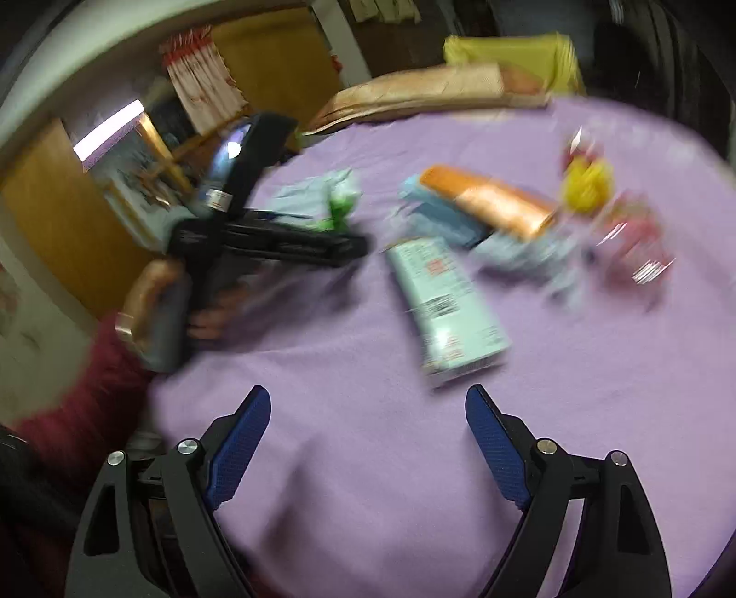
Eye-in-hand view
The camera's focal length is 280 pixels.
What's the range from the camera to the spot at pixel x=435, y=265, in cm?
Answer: roughly 17.8 cm
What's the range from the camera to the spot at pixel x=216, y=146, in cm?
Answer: roughly 82.9 cm
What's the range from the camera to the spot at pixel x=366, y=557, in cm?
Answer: roughly 9.8 cm
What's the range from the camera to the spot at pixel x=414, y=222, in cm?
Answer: roughly 22.4 cm
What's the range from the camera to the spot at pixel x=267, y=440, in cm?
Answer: roughly 15.6 cm
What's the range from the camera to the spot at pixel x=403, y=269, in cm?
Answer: roughly 18.1 cm
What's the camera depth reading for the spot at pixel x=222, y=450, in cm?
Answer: roughly 6.8 cm
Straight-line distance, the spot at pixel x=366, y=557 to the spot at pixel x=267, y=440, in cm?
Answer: roughly 9.3 cm
